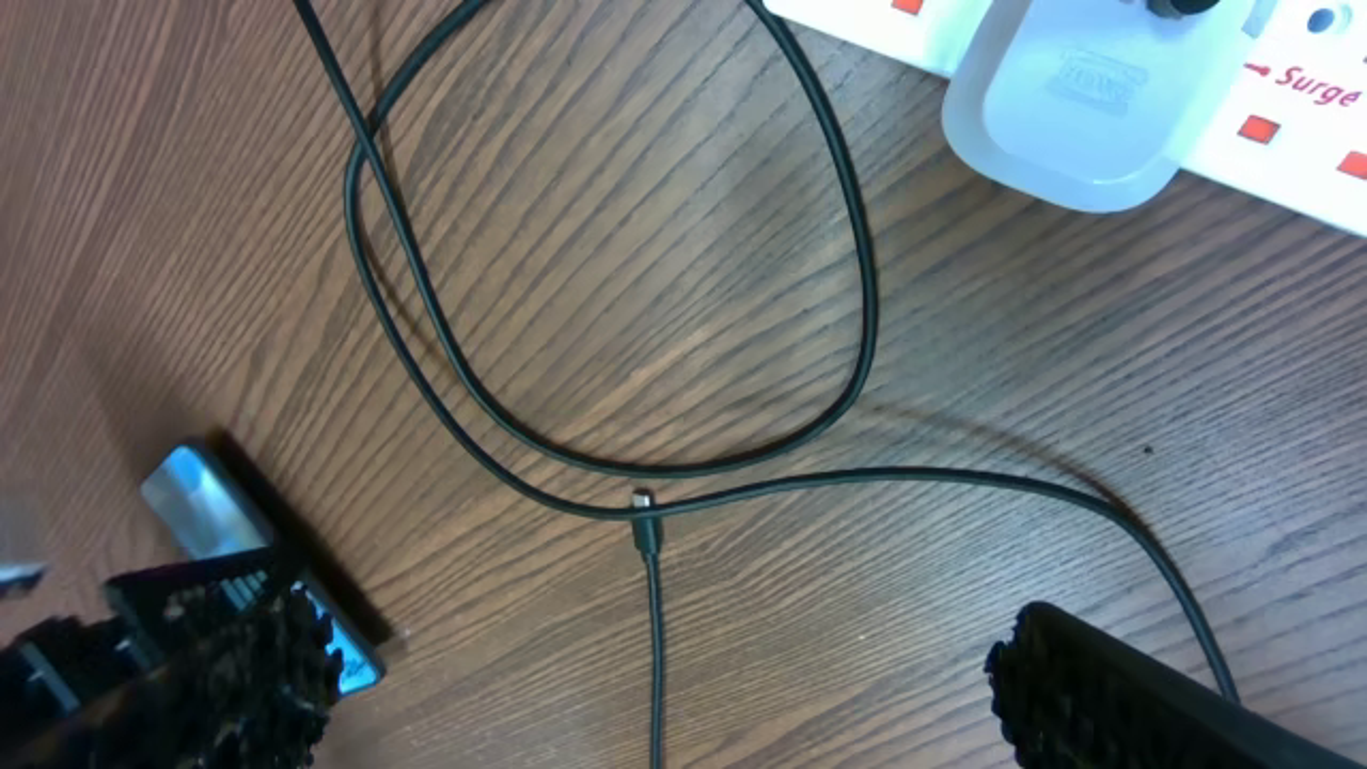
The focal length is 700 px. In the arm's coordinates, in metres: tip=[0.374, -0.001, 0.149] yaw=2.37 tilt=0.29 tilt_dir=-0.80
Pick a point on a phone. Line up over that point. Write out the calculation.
Phone: pixel (201, 500)
Where the gripper would land: (814, 302)
Gap right in the image ~ -0.300 m
Gap up in the image ~ -0.130 m
Image right, in the arm's axes = (cos(yaw), sin(yaw)) = (cos(2.37), sin(2.37)) = (-0.717, 0.697)
Image up, in the arm's axes = (-sin(yaw), cos(yaw)) = (-0.697, -0.717)
Move = gap right * image right + gap up * image up = -0.300 * (-0.717, 0.697) + (-0.130) * (-0.697, -0.717) = (0.306, -0.116) m
New position = tip + move = (0.374, -0.001) + (0.306, -0.116) = (0.680, -0.117) m
Length of the move = sqrt(0.306**2 + (-0.116)**2) = 0.327 m
Already lined up (within 0.02 m)? 0.327 >= 0.02, so no
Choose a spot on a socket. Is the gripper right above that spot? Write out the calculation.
Socket: pixel (1278, 148)
Where the gripper would land: (814, 302)
Gap right in the image ~ 0.105 m
Gap up in the image ~ 0.054 m
Image right, in the arm's axes = (cos(yaw), sin(yaw)) = (cos(2.37), sin(2.37)) = (-0.717, 0.697)
Image up, in the arm's axes = (-sin(yaw), cos(yaw)) = (-0.697, -0.717)
Move = gap right * image right + gap up * image up = 0.105 * (-0.717, 0.697) + 0.054 * (-0.697, -0.717) = (-0.113, 0.034) m
New position = tip + move = (0.374, -0.001) + (-0.113, 0.034) = (0.261, 0.033) m
Length of the move = sqrt((-0.113)**2 + 0.034**2) = 0.118 m
Lined up (within 0.02 m)? 0.118 >= 0.02, so no
